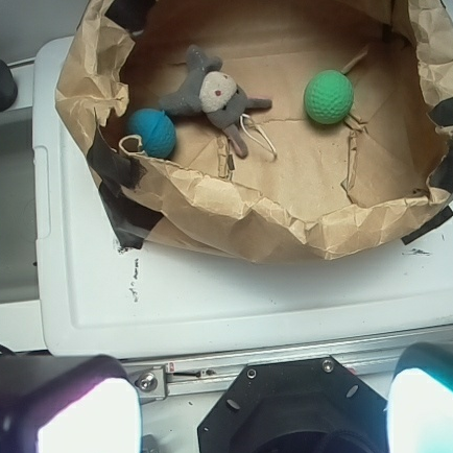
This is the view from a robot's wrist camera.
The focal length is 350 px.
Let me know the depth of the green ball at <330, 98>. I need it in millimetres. Approximately 269 millimetres.
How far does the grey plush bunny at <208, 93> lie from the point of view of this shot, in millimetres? That's 261 millimetres.
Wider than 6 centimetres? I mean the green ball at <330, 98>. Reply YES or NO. NO
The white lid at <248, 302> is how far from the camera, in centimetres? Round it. The white lid at <248, 302> sits about 28 centimetres away.
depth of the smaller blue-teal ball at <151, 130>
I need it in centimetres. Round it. 26 centimetres or so.
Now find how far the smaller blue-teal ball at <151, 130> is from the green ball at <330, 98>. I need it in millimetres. It comes to 143 millimetres.
